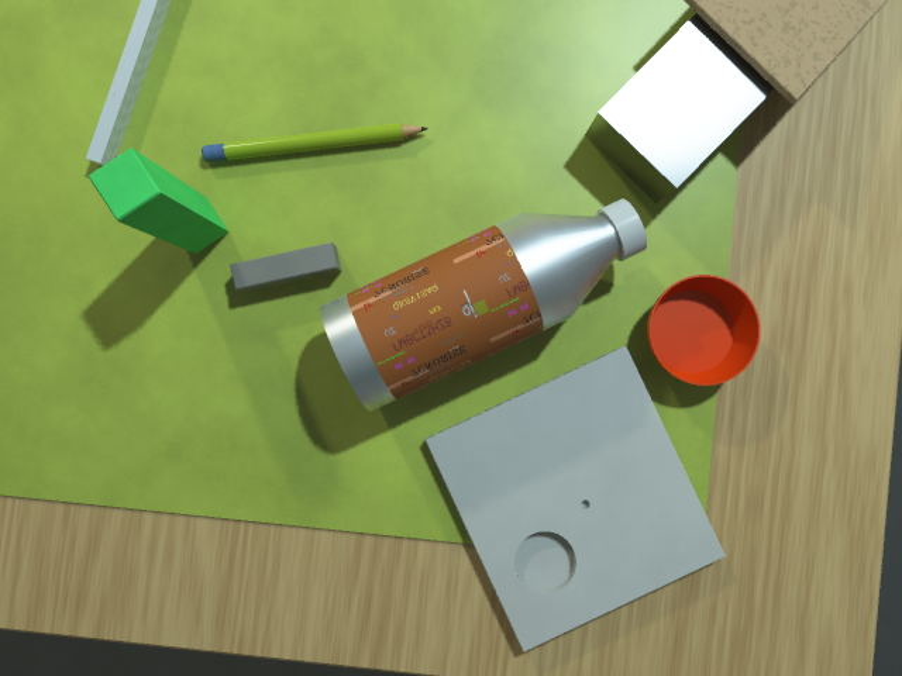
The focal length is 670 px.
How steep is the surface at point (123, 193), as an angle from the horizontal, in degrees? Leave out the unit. 0
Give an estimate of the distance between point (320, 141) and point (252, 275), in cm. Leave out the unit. 8.5
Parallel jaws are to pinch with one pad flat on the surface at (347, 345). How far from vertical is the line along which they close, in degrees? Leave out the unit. 7
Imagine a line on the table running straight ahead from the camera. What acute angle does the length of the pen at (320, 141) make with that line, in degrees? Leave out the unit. 78
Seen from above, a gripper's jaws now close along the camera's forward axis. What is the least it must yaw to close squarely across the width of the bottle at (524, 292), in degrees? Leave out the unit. 25
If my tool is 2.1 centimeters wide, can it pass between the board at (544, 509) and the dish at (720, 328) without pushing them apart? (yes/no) No
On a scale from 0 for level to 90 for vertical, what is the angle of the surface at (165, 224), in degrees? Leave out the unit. 90
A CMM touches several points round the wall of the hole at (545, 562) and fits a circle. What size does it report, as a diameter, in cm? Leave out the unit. 3.4
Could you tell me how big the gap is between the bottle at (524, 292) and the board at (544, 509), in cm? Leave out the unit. 3.2
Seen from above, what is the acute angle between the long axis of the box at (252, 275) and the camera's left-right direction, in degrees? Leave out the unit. 12
